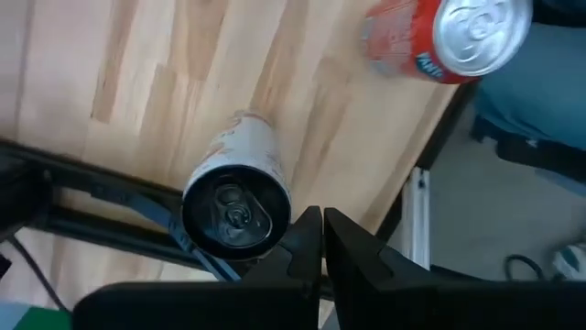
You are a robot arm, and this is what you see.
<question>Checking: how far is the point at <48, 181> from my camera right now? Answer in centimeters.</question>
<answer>It's roughly 26.0 cm from the lens.</answer>
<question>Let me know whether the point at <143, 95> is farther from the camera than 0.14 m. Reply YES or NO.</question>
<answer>YES</answer>
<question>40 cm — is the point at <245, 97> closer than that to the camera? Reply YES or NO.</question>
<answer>YES</answer>
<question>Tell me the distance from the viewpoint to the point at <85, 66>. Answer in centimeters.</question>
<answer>Around 25.3 cm.</answer>
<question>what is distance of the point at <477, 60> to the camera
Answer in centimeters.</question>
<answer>The depth is 17.2 cm.</answer>
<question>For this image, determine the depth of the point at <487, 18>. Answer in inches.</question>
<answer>6.5 in, roughly.</answer>
